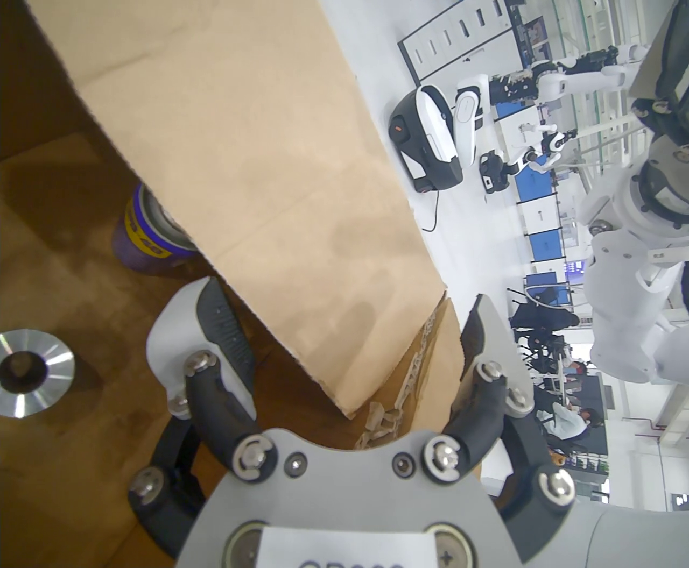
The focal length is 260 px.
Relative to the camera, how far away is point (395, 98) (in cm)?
194.1

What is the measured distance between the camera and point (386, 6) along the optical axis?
2081 millimetres

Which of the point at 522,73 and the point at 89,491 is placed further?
the point at 522,73

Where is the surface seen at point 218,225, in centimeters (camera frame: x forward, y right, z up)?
(9.6, -5.0, 2.2)

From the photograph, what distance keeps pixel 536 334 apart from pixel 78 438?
5.42 m

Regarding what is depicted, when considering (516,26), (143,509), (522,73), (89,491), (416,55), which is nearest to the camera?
(143,509)

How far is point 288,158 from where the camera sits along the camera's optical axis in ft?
0.37

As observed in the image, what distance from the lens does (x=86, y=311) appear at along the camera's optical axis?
0.499ft

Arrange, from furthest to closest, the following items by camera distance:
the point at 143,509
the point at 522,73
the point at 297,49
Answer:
the point at 522,73 → the point at 297,49 → the point at 143,509

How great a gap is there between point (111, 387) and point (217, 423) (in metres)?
0.16

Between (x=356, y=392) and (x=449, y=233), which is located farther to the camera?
(x=449, y=233)

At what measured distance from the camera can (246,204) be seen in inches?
4.03

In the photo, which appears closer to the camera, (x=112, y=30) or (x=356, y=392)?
(x=112, y=30)

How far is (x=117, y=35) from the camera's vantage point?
0.223 ft

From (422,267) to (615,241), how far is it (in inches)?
8.22

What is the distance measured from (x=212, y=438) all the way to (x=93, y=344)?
15.7 cm

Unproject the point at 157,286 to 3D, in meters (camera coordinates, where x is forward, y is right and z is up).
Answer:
(0.183, -0.143, -0.002)

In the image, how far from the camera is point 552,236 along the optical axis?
521.0 centimetres

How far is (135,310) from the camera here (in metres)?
0.17

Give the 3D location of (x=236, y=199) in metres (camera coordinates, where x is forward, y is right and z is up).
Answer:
(0.100, -0.046, 0.033)

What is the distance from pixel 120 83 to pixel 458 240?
299.9cm

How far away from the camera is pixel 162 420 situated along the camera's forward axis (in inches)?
6.93

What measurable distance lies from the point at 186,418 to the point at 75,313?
0.14 m
